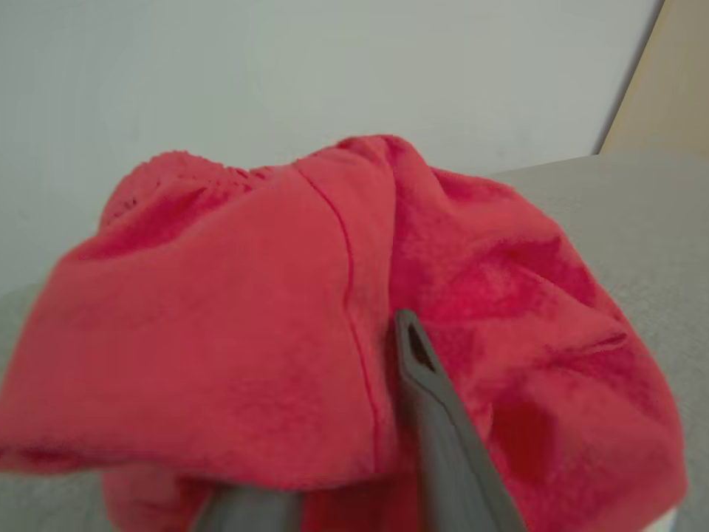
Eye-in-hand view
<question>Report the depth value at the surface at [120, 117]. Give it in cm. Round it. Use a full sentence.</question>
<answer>The depth of the surface at [120, 117] is 37 centimetres.</answer>
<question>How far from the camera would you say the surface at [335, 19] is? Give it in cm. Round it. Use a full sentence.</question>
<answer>The range from the camera to the surface at [335, 19] is 44 centimetres.</answer>
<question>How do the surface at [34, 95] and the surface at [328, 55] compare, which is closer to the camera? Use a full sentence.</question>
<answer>Of the surface at [34, 95] and the surface at [328, 55], the shallower in depth is the surface at [34, 95].</answer>
